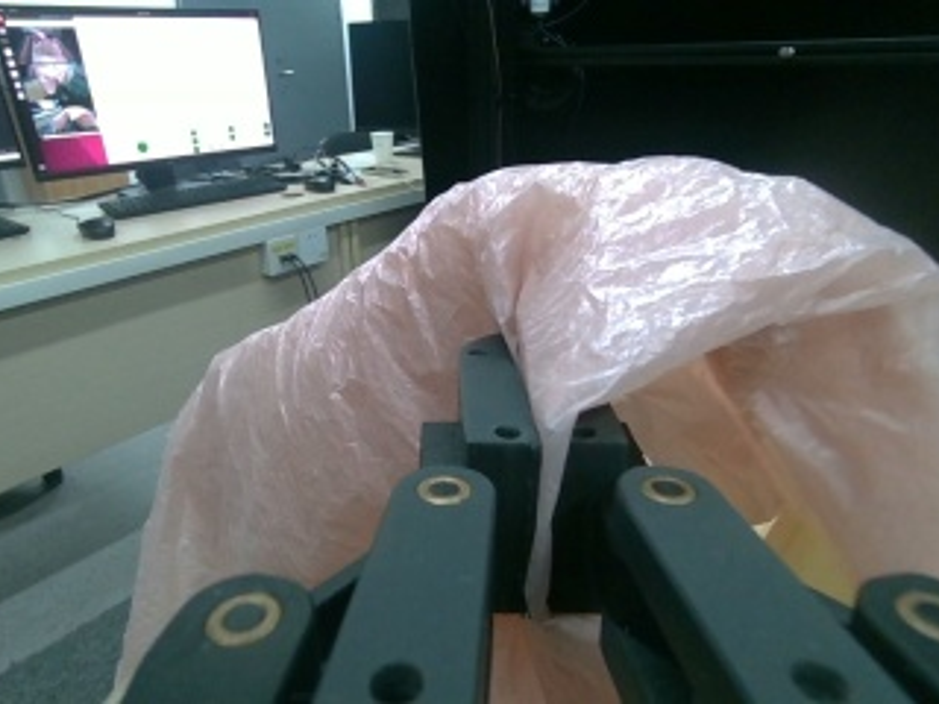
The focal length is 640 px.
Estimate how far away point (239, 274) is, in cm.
144.4
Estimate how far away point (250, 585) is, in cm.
6.1
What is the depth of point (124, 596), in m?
1.380
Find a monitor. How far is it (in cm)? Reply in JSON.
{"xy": [136, 80], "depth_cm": 149.1}
